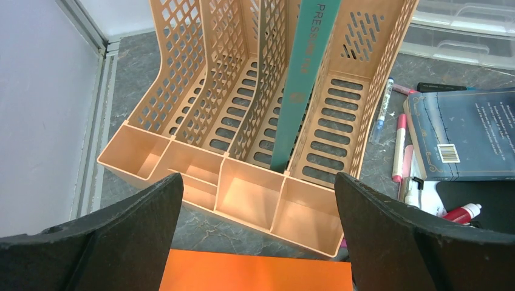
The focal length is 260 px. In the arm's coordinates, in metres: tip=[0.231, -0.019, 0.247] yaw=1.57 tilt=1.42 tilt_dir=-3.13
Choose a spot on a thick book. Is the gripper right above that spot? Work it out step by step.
Thick book: at (460, 120)
Spot straight below the gripper: (276, 249)
Offset right in the picture: about 0.291 m
Offset up in the picture: about 0.176 m
Picture right, in the arm's axes = (cos(yaw), sin(yaw)) = (cos(1.57), sin(1.57)) = (0.001, 1.000)
Picture up, in the arm's axes = (-sin(yaw), cos(yaw)) = (-1.000, 0.001)
Move = offset right * picture right + offset up * picture up = 0.291 * (0.001, 1.000) + 0.176 * (-1.000, 0.001) = (-0.176, 0.291) m
Target = tip + move = (0.231, -0.019) + (-0.176, 0.291) = (0.055, 0.272) m
Length of the move = sqrt((-0.176)^2 + 0.291^2) = 0.340 m
Lined up (within 0.02 m)? 0.340 >= 0.02, so no
